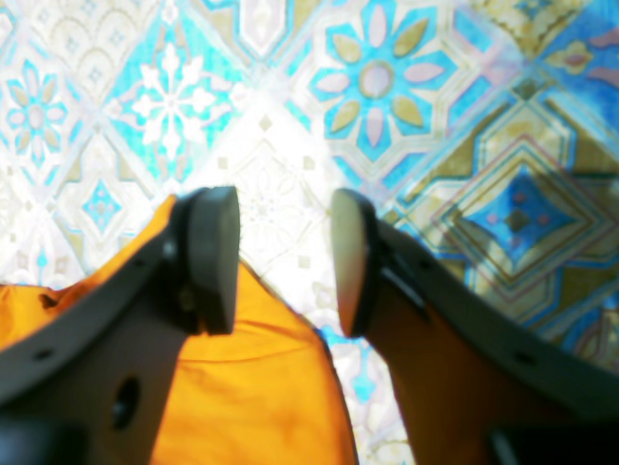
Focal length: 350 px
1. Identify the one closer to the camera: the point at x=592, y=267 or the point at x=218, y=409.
the point at x=592, y=267
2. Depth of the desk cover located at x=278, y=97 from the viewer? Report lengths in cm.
19.4 cm
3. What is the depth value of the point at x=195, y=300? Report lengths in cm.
8.9 cm
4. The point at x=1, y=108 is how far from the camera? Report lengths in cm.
25.5 cm
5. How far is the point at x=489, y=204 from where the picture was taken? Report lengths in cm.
17.2 cm
